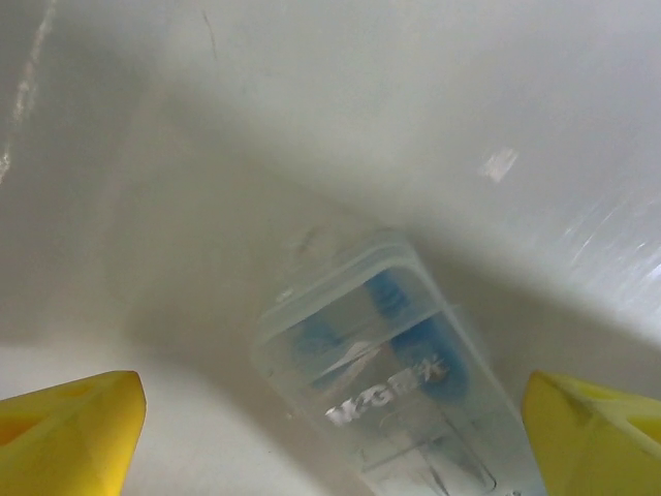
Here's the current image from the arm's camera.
the surface at (421, 60)/the surface at (211, 343) closer to camera:
the surface at (421, 60)
Euclidean distance the surface at (187, 295) to the surface at (421, 60):
0.071 metres
sensor-to-surface at (114, 16) distance:
0.071 metres
